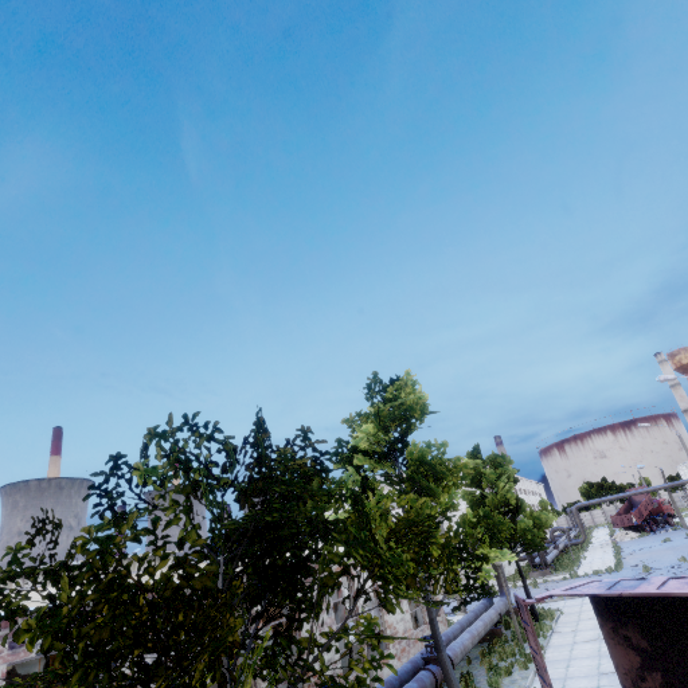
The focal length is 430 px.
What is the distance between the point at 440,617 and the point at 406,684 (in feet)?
38.6

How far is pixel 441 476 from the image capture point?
1153 centimetres

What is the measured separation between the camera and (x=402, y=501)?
33.5 ft

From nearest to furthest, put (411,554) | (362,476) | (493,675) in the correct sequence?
(411,554)
(362,476)
(493,675)

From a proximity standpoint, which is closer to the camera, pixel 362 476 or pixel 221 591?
pixel 221 591

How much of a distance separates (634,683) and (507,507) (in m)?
14.6

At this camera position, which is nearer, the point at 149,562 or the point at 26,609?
the point at 149,562

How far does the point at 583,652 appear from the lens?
14.9 metres

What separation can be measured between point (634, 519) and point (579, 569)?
27.1m

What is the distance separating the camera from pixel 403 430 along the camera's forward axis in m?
11.8

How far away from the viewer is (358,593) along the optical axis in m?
5.40

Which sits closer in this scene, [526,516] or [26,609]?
[26,609]

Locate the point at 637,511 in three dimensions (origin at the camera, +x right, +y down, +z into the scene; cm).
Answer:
(3911, 2266, 5454)

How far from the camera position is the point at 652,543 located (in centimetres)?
4267

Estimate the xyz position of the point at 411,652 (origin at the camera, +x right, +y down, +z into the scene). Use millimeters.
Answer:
(2987, 13609, 18101)

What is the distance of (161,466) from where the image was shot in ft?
19.5

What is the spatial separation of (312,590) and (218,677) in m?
3.68

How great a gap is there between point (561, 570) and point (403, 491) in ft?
112

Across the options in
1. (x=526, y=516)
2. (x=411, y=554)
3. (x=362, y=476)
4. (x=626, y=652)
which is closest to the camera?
(x=411, y=554)

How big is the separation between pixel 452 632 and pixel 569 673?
492cm

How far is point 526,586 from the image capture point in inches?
855

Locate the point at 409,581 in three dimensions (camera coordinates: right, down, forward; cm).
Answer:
(83, 304, 527)

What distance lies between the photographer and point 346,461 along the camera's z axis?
13.1 meters
